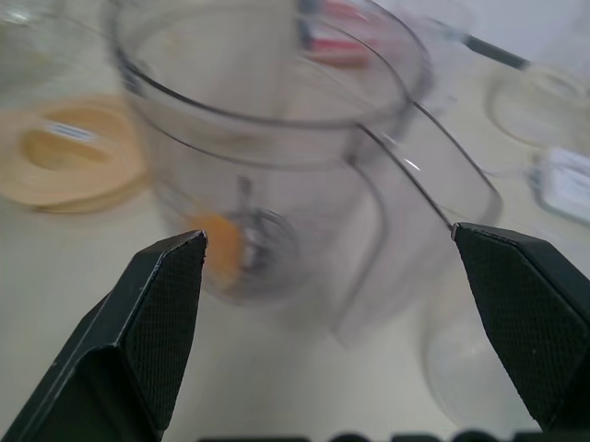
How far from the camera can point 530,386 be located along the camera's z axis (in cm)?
7.0

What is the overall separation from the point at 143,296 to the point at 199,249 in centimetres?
3.4

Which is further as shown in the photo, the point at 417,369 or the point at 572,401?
the point at 417,369

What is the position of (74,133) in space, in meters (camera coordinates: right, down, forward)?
(-0.191, -0.081, 0.314)

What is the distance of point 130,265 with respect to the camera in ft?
0.233

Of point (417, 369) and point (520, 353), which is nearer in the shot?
point (520, 353)

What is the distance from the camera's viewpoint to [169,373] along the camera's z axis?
0.071 meters

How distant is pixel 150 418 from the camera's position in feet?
0.207

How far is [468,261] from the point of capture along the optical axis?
0.311ft

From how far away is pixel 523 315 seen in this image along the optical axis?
0.071m

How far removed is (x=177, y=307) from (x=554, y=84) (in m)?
0.519

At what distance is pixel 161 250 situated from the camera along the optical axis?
0.075 metres

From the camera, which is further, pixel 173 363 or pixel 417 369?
pixel 417 369

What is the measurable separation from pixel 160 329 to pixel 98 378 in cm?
1.4

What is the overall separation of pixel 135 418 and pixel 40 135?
0.330 meters

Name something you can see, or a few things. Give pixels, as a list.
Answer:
- tall clear plastic blender jar (277,176)

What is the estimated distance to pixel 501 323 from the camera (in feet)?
0.261

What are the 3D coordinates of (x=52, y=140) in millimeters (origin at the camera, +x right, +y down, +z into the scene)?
(-207, -73, 309)
